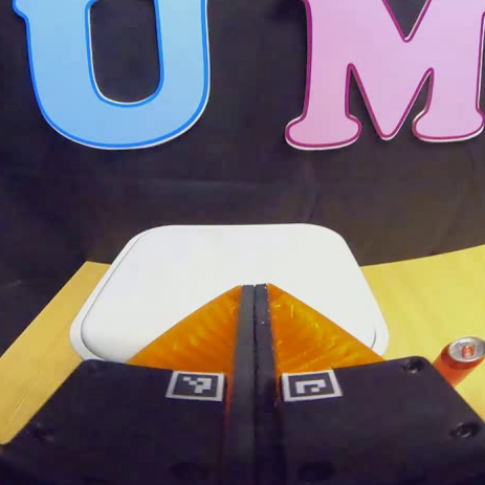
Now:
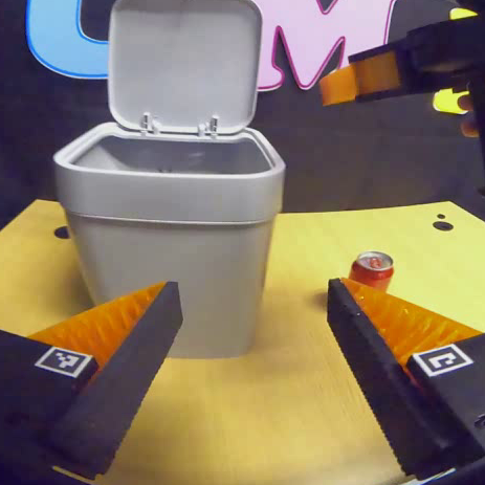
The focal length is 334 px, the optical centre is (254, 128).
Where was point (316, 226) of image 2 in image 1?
[399, 283]
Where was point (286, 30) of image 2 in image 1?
[360, 68]
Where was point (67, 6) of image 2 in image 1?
[77, 62]
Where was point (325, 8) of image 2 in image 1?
[406, 34]
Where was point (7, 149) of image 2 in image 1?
[45, 219]
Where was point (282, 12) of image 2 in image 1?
[353, 43]
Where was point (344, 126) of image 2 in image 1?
[431, 168]
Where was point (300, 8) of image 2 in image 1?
[375, 37]
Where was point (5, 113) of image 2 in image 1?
[35, 184]
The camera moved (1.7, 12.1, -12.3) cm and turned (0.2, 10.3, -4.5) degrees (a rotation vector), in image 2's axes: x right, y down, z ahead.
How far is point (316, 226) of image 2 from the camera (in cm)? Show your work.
Same point in image 1: (399, 283)
Lens distortion: too large to triangulate
Estimated depth ≈ 72.4 cm
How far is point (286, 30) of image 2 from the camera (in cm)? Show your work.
Same point in image 1: (360, 68)
Lens distortion: too large to triangulate
Estimated depth ≈ 61.6 cm
